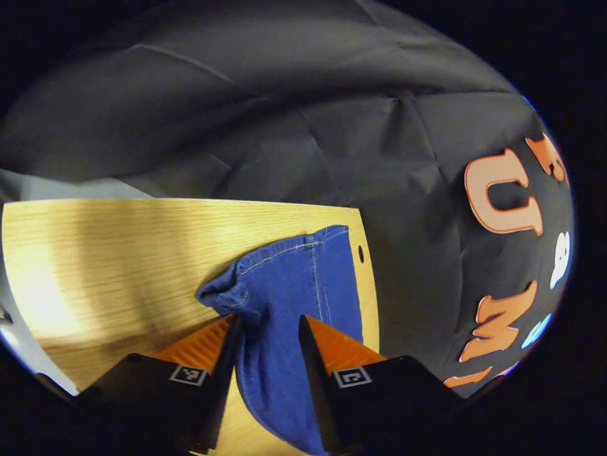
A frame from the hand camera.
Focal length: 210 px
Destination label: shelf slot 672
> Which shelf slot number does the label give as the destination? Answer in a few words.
Shelf slot 672
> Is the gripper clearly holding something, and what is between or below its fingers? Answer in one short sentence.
The fingers are apart and not clearly gripping anything, with a piece of blue cloth between and below them.
> farther from camera: the spot at pixel <217, 305> or the spot at pixel <412, 104>?
spot at pixel <412, 104>
> What is the distance between the camera and the spot at pixel <270, 105>? Give it in mm. Digits only.
442
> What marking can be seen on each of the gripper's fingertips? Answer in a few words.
A black-and-white square marker
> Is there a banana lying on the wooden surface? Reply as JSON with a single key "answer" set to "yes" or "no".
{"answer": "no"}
> What's the distance from my viewpoint to the spot at pixel <234, 83>? Give it in mm. Digits only.
313
> Is the spot seen at <303, 253> nearer to the point the photo was taken from than the spot at pixel <184, 134>? (Y/N)
Y
